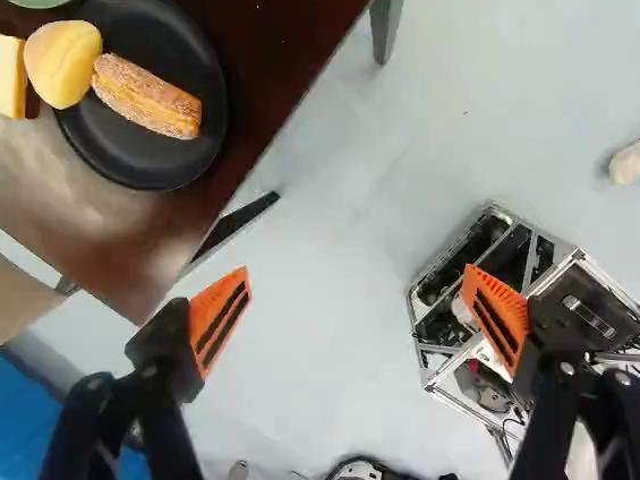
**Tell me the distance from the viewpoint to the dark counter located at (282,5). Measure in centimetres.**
33.2 cm

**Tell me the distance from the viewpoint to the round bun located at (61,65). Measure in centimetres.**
31.2 cm

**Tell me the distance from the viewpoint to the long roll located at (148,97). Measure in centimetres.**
31.9 cm

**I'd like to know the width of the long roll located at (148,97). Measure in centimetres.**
6.3 cm

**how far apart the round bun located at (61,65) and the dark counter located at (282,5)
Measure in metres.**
0.276 m

